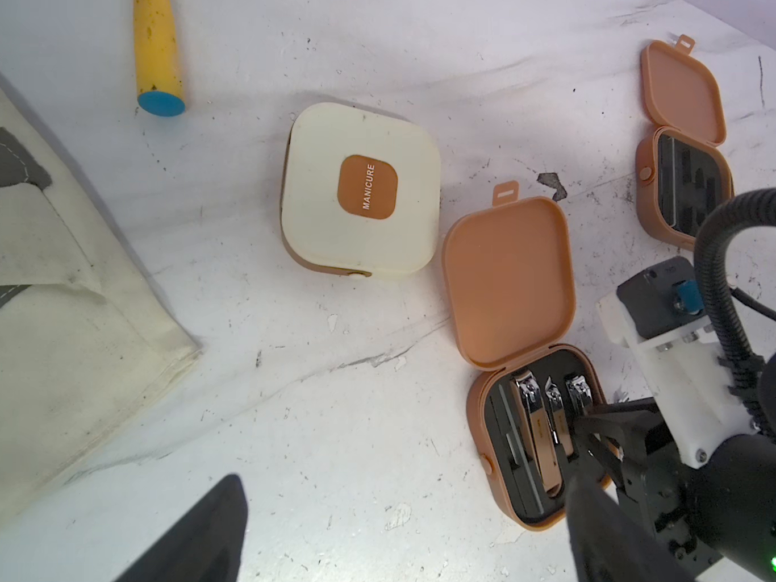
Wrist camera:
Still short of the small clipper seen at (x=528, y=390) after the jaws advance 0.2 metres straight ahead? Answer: no
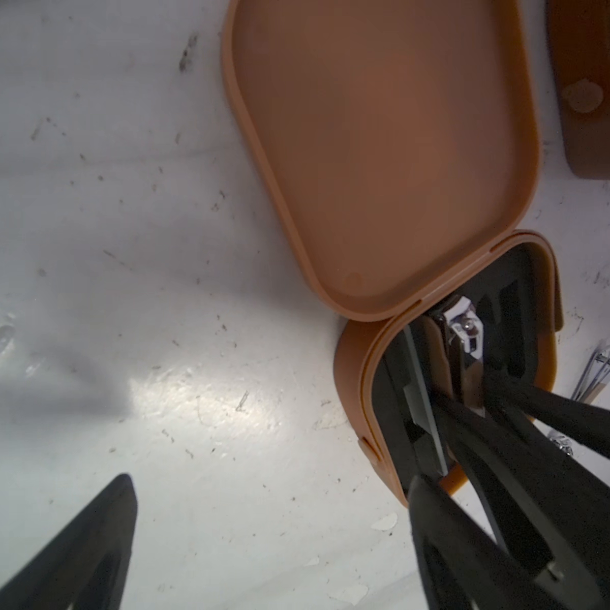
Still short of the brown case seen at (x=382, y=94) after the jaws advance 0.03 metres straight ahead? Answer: yes
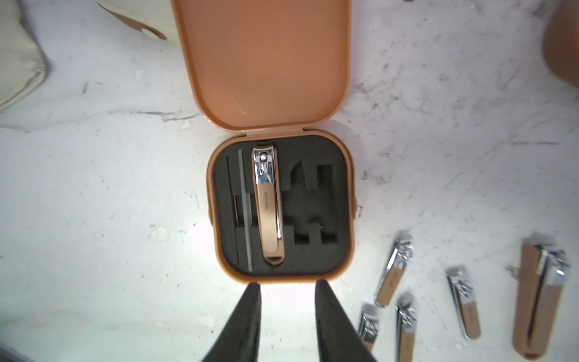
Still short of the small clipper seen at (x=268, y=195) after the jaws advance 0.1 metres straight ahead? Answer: no
